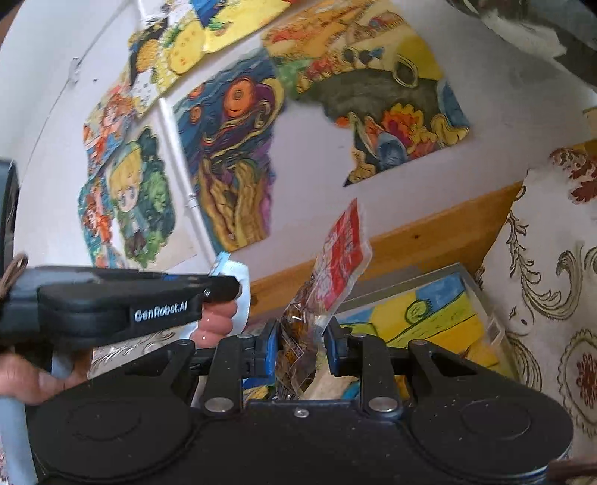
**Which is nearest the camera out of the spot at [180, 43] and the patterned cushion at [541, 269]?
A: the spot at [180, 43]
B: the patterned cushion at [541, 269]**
B

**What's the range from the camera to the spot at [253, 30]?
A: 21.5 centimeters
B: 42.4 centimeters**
B

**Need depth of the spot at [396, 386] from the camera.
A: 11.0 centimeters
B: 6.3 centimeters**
B

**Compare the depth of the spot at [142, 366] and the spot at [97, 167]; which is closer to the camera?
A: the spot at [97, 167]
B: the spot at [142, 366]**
B

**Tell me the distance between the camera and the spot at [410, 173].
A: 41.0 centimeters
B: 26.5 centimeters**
A

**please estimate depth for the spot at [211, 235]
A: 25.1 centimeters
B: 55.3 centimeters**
B

